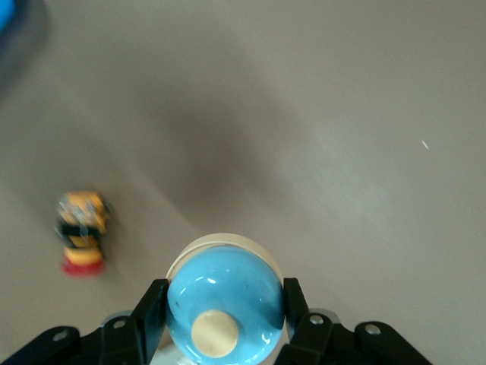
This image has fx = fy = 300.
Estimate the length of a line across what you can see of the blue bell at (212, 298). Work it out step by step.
Real span: about 5.3 cm
Opposite edges: (167, 298), (282, 298)
Apparent span = 282 - 167 = 115 px
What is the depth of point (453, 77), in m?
0.249
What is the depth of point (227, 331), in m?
0.120
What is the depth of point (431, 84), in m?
0.251
